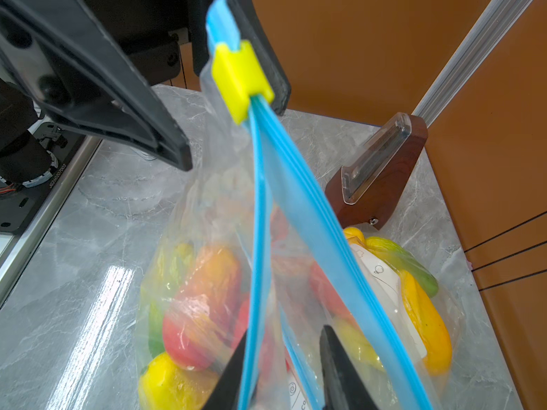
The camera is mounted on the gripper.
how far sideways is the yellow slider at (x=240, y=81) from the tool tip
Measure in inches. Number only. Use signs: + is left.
0.6

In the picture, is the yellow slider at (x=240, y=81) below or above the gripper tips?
above

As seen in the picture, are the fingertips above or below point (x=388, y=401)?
above

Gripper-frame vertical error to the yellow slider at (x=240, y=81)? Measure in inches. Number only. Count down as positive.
-3.4

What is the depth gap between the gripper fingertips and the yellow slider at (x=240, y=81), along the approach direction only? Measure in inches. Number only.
0.7

